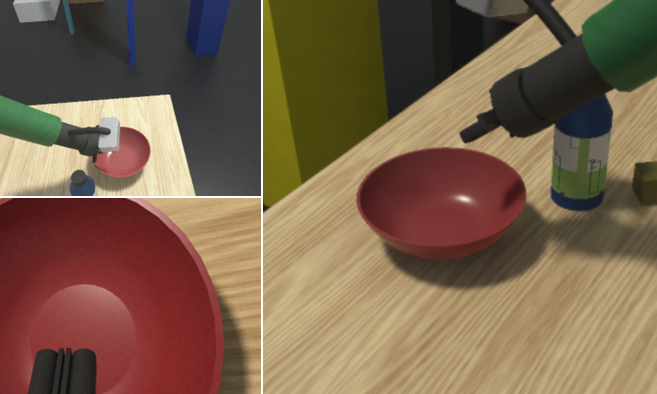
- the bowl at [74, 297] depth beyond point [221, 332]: 0.06 metres
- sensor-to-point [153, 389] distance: 0.18 metres
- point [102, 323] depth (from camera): 0.20 metres
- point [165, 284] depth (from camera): 0.18 metres
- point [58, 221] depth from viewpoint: 0.19 metres
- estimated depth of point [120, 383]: 0.19 metres
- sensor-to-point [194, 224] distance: 0.20 metres
